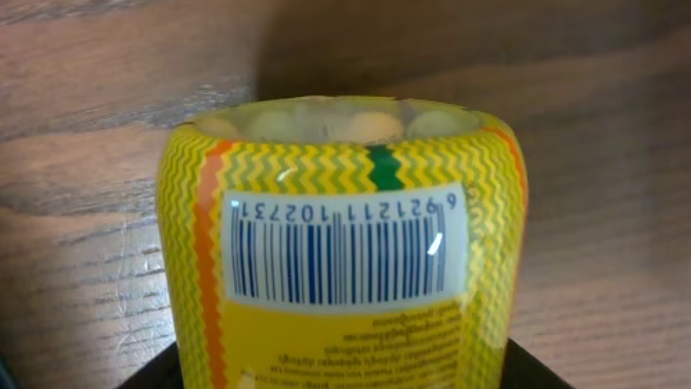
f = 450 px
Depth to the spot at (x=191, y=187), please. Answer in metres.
The spot at (x=191, y=187) sits about 0.060 metres away.
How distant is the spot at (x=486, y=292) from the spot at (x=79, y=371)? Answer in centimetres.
approx 12.2 centimetres
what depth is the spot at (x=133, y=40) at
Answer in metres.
That's 0.097 metres.
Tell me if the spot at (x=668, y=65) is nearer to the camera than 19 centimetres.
yes
